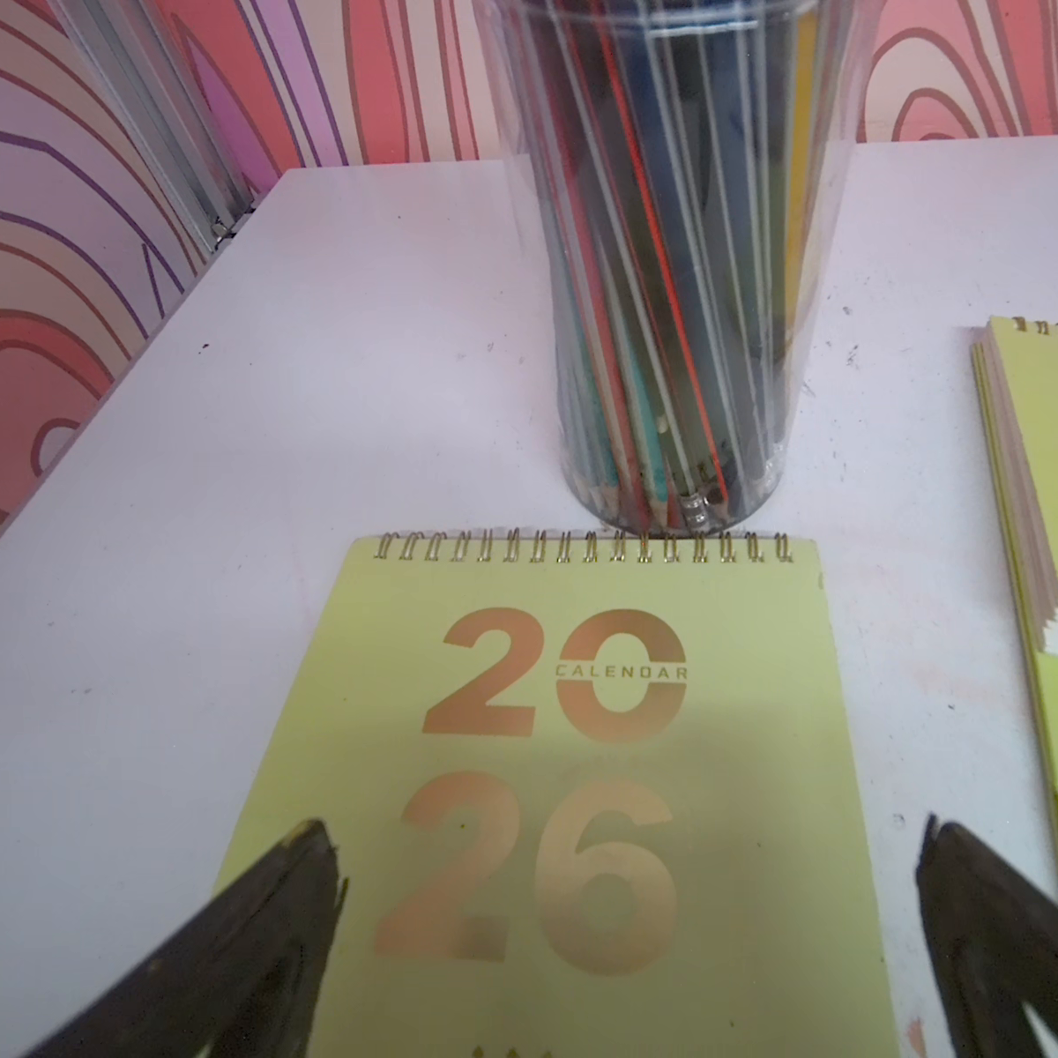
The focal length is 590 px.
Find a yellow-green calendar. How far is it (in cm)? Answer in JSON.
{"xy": [568, 733], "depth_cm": 14.9}
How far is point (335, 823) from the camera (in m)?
0.140
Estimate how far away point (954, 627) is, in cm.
17.7
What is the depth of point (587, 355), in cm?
15.9
